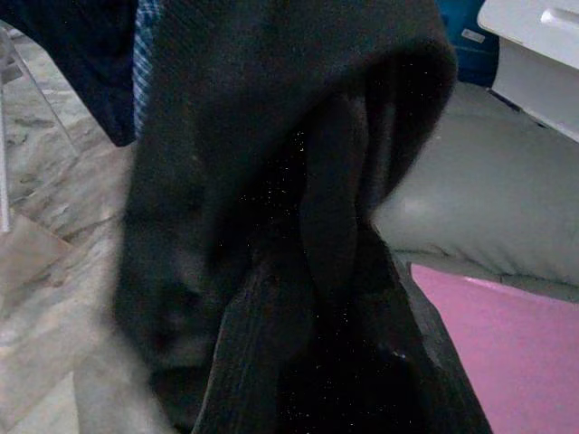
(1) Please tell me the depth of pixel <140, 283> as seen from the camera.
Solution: 9.7 cm
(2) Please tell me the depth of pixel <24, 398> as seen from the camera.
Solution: 68.6 cm
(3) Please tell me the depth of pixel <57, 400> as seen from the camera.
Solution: 68.4 cm
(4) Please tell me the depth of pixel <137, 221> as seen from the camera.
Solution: 9.0 cm
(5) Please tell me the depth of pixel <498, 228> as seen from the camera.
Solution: 37.6 cm
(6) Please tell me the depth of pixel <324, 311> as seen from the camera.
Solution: 6.4 cm
